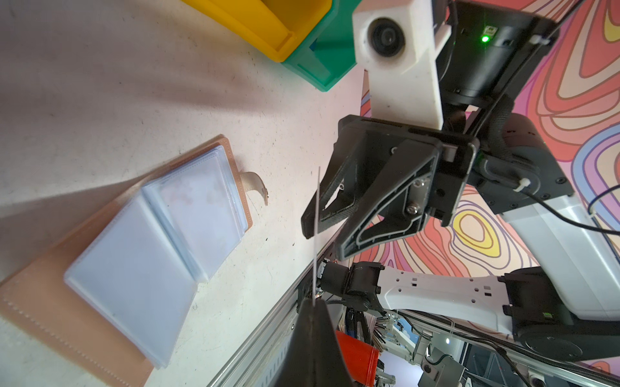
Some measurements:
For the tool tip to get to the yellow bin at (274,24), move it 0.031 m to the left, 0.122 m up and 0.157 m forward.
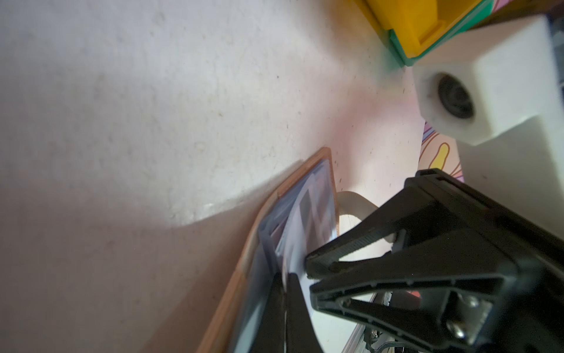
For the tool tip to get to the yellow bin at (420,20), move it 0.094 m to the right, 0.115 m up and 0.101 m forward.
